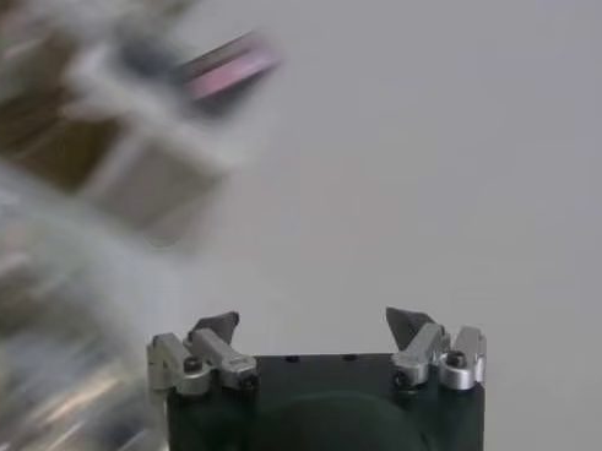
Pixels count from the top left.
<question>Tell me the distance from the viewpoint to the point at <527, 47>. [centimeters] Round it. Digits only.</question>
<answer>41</answer>
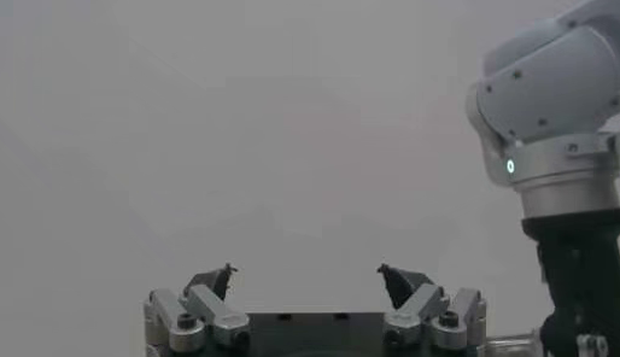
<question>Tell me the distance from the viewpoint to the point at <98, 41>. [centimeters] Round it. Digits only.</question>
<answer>64</answer>
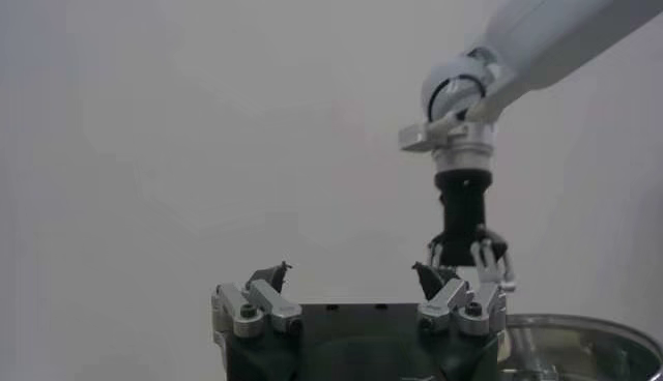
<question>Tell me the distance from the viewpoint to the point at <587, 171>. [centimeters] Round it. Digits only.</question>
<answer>77</answer>
